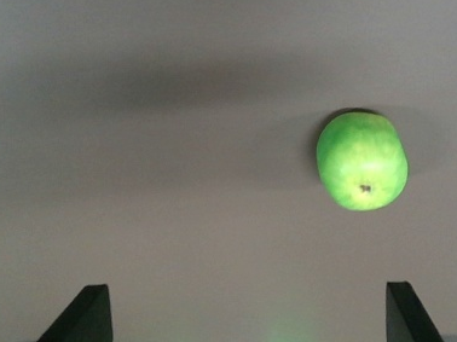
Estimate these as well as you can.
will need to grip the apple at (x=362, y=160), how wide is it
Measure in centimetres. A rough figure will do. ~7 centimetres
